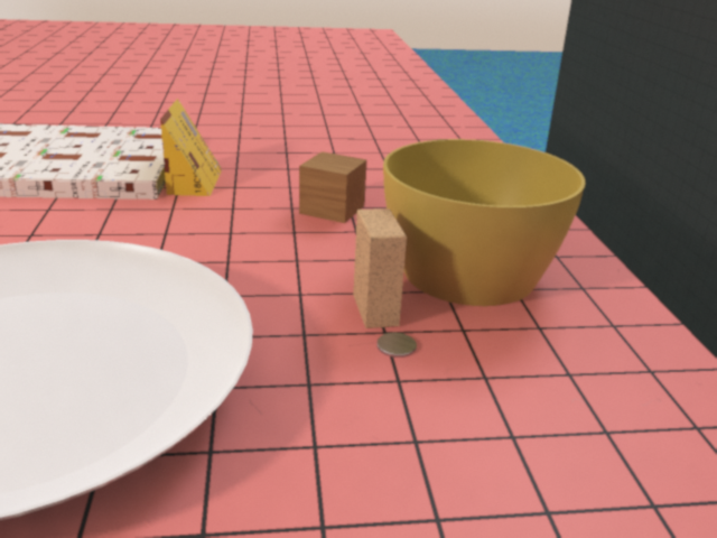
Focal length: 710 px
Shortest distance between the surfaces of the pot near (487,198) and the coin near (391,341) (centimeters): 4.4 centimetres
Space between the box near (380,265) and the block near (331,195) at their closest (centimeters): 10.4 centimetres
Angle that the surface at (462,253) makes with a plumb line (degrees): 14 degrees
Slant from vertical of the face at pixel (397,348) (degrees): 89 degrees
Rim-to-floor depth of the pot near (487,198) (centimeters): 6.4 centimetres
